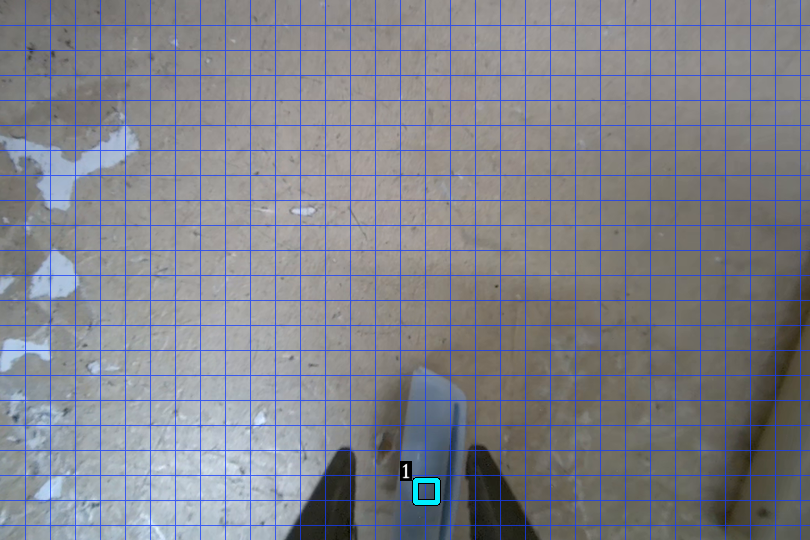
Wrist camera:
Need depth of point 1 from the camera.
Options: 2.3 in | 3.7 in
3.7 in

